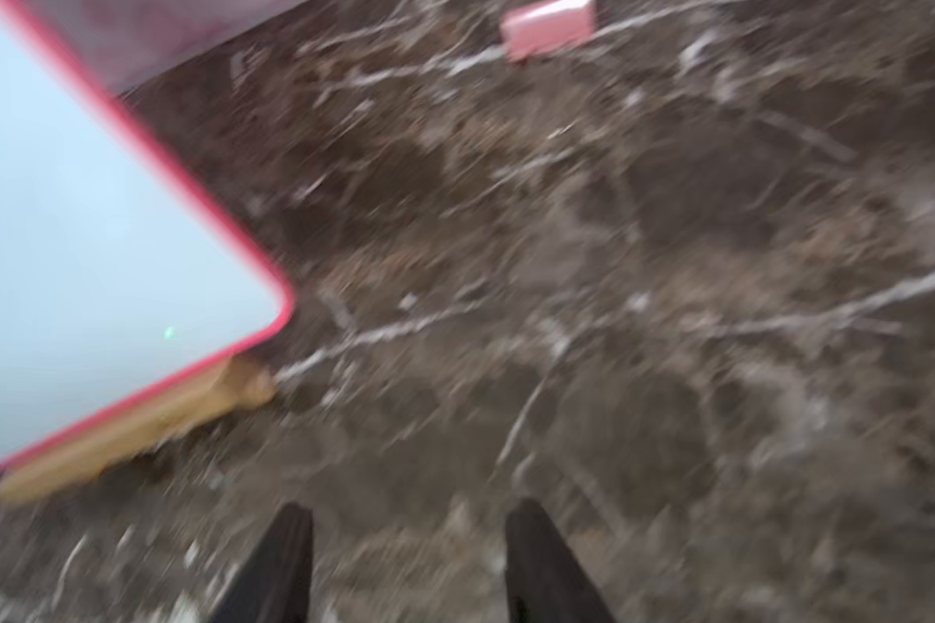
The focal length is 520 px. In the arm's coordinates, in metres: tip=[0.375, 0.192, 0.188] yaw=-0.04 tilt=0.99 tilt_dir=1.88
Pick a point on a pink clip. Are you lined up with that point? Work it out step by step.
Pink clip: at (554, 24)
Where the gripper would land if it went straight down: (582, 514)
Gap right in the image ≈ 0.022 m (measured in the arm's xy plane; from this camera angle, the point appears left of the landing spot)
Gap up in the image ≈ 0.243 m
Image right, in the arm's axes = (cos(yaw), sin(yaw)) = (cos(-0.04), sin(-0.04)) = (0.999, -0.040)
Image up, in the arm's axes = (-sin(yaw), cos(yaw)) = (0.040, 0.999)
Move = gap right × image right + gap up × image up = 0.022 × (0.999, -0.040) + 0.243 × (0.040, 0.999) = (0.032, 0.242) m
Target = tip + move = (0.375, 0.192) + (0.032, 0.242) = (0.407, 0.434) m
Length of the move = √(0.032² + 0.242²) = 0.244 m
Lined up (within 0.02 m)? 0.244 ≥ 0.02, so no
